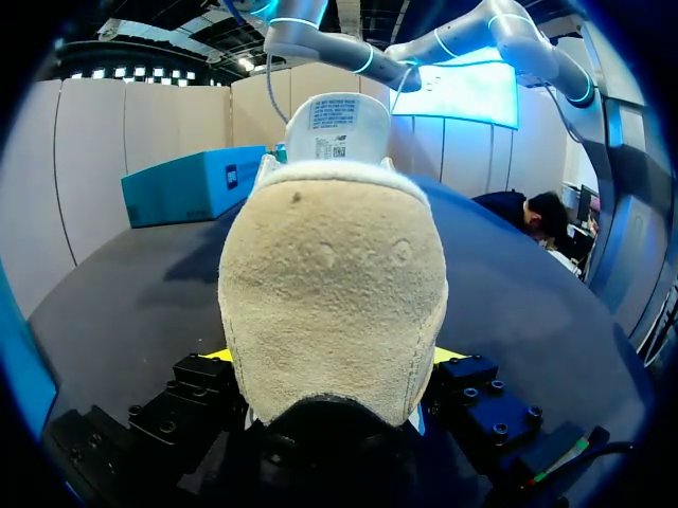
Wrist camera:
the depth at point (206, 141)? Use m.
2.021
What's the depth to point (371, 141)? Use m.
0.143
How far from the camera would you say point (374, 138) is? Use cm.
14.1
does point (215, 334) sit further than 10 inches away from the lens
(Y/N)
N
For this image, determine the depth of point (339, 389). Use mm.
58
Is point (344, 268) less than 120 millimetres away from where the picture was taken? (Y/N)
Y
